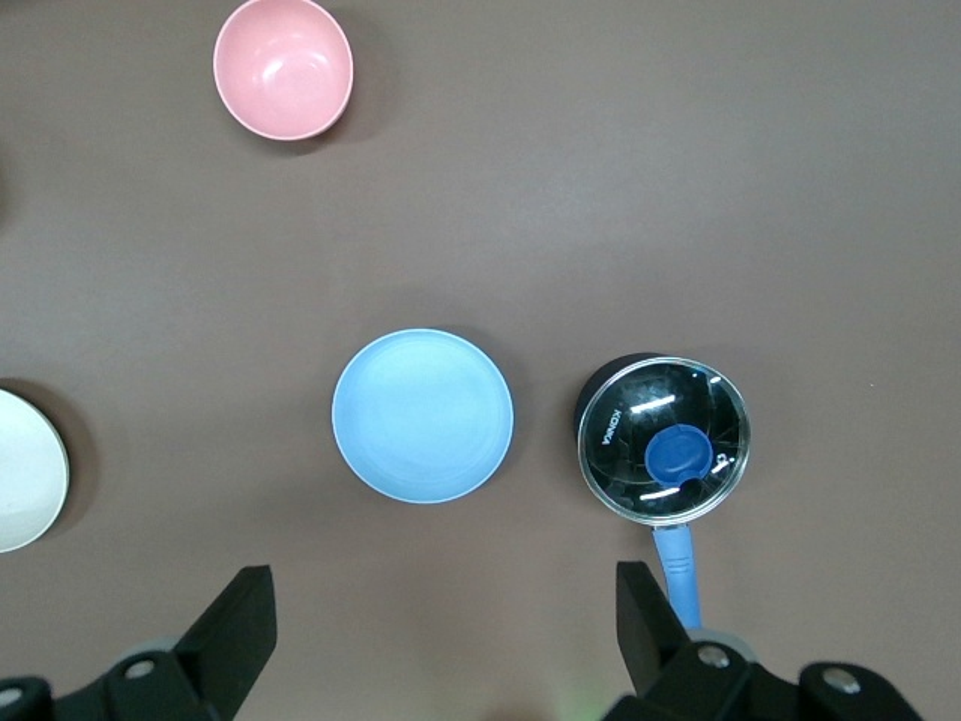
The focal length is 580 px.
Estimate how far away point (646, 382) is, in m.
0.55
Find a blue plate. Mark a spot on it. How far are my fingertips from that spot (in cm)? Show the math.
Where the fingertips would meet: at (446, 574), depth ~ 16.4 cm
Blue plate: at (422, 416), depth ~ 65.6 cm
Forward = object depth - fingertip depth = 65.6 - 16.4 = 49.2 cm
Right of the fingertips ~ -5.9 cm
Down from the fingertips ~ 0.1 cm
Total distance = sqrt(forward**2 + right**2 + down**2) = sqrt(49.2**2 + (-5.9)**2 + 0.1**2) = 49.6 cm
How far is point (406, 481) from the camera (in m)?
0.66
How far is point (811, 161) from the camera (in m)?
0.61
